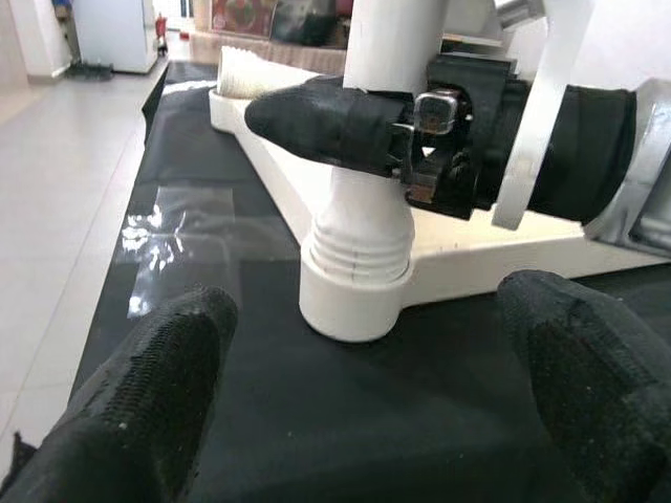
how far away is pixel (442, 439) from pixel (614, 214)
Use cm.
12.0 cm
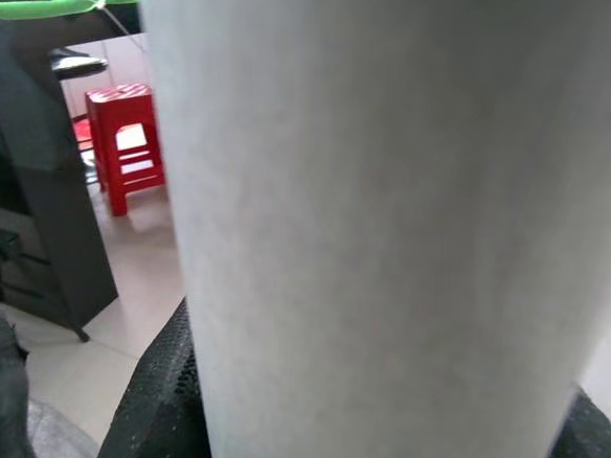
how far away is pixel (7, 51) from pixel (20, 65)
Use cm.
3.3 cm
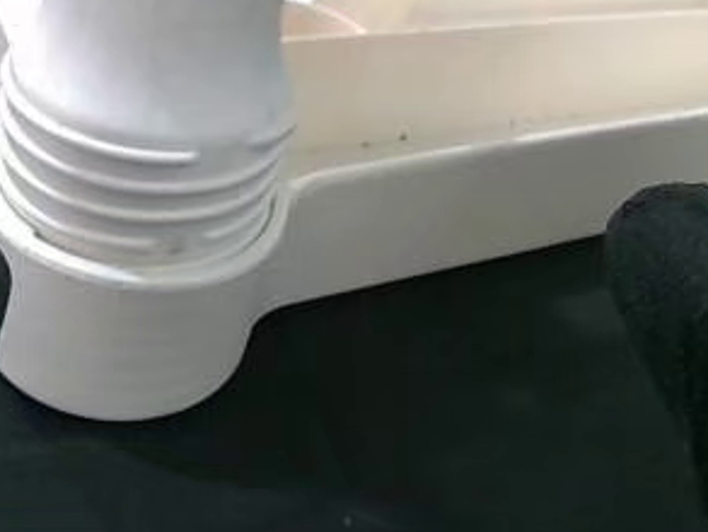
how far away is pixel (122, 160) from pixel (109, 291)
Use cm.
2.6 cm
